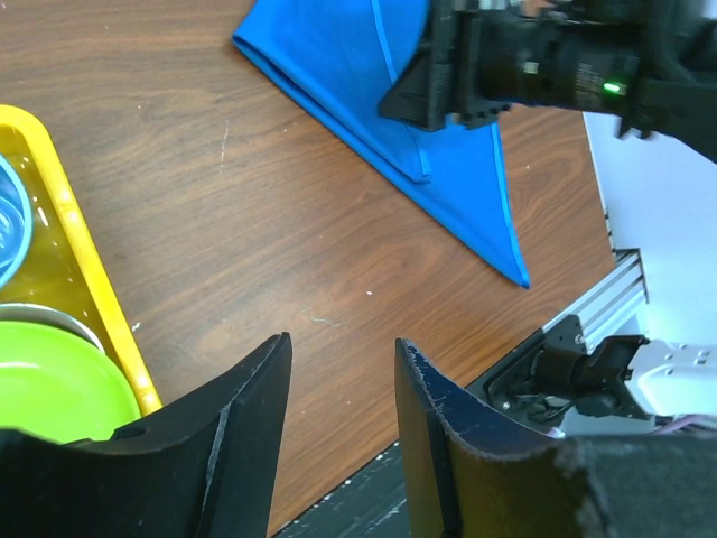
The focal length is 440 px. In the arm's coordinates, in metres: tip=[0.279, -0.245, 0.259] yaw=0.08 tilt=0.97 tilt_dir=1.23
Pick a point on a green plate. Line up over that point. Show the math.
Green plate: at (63, 391)
Going straight down, the gripper lands at: (201, 304)
Error right in the picture ≈ -0.090 m
Error up in the picture ≈ -0.045 m
Picture right, in the arm's axes = (cos(yaw), sin(yaw)) = (cos(0.08), sin(0.08)) = (0.997, 0.080)
Picture up, in the arm's axes = (-sin(yaw), cos(yaw)) = (-0.080, 0.997)
Move = error right × picture right + error up × picture up = -0.090 × (0.997, 0.080) + (-0.045) × (-0.080, 0.997) = (-0.086, -0.052) m
Goal = tip + move = (0.279, -0.245) + (-0.086, -0.052) = (0.193, -0.297) m
Distance to move = √((-0.086)² + (-0.052)²) = 0.100 m
Lined up already (within 0.02 m)? 0.100 ≥ 0.02, so no
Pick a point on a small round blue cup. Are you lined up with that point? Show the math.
Small round blue cup: at (11, 184)
Going straight down, the gripper lands at: (201, 304)
Error right in the picture ≈ -0.106 m
Error up in the picture ≈ 0.065 m
Picture right, in the arm's axes = (cos(yaw), sin(yaw)) = (cos(0.08), sin(0.08)) = (0.997, 0.080)
Picture up, in the arm's axes = (-sin(yaw), cos(yaw)) = (-0.080, 0.997)
Move = error right × picture right + error up × picture up = -0.106 × (0.997, 0.080) + 0.065 × (-0.080, 0.997) = (-0.111, 0.056) m
Goal = tip + move = (0.279, -0.245) + (-0.111, 0.056) = (0.168, -0.189) m
Distance to move = √((-0.111)² + 0.056²) = 0.124 m
Lined up (within 0.02 m)? 0.124 ≥ 0.02, so no
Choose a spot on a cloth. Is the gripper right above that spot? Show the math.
Cloth: at (337, 53)
Going straight down, the gripper lands at: (201, 304)
Error right in the picture ≈ 0.117 m
Error up in the picture ≈ 0.232 m
Picture right, in the arm's axes = (cos(yaw), sin(yaw)) = (cos(0.08), sin(0.08)) = (0.997, 0.080)
Picture up, in the arm's axes = (-sin(yaw), cos(yaw)) = (-0.080, 0.997)
Move = error right × picture right + error up × picture up = 0.117 × (0.997, 0.080) + 0.232 × (-0.080, 0.997) = (0.098, 0.241) m
Goal = tip + move = (0.279, -0.245) + (0.098, 0.241) = (0.377, -0.004) m
Distance to move = √(0.098² + 0.241²) = 0.260 m
Lined up (within 0.02 m)? 0.260 ≥ 0.02, so no
